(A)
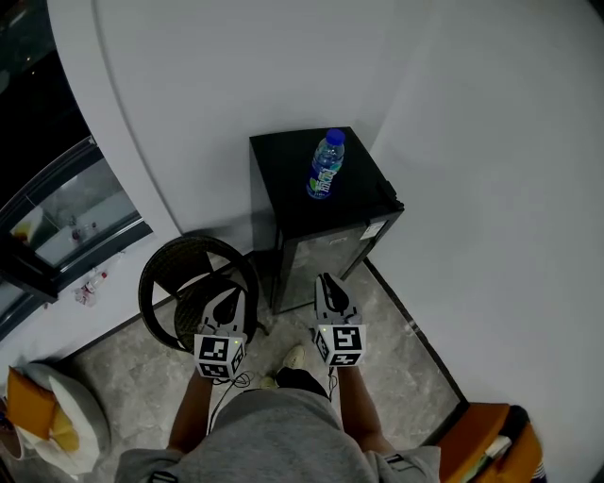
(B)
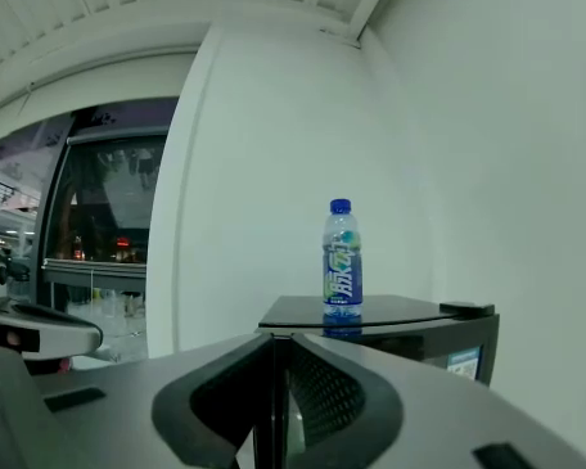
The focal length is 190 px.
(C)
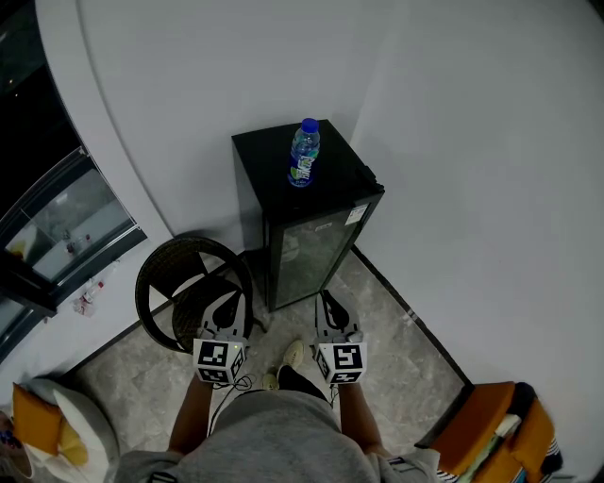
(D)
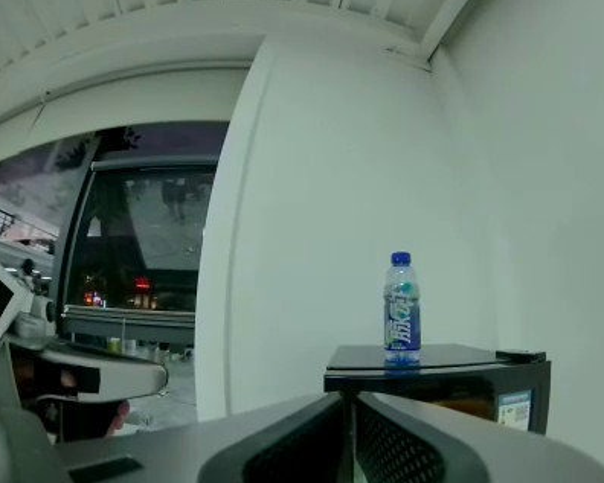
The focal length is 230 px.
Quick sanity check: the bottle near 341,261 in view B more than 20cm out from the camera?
Yep.
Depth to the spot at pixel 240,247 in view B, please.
It's about 62.9cm away.
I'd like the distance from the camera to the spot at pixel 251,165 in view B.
It's 69.5cm away.
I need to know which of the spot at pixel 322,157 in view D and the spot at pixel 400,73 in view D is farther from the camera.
Probably the spot at pixel 400,73 in view D.
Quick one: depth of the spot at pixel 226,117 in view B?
71.6cm from the camera.
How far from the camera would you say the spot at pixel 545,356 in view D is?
The spot at pixel 545,356 in view D sits about 21.2cm away.
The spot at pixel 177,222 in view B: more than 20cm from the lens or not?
Yep.
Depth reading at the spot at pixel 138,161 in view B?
87.1cm, roughly.
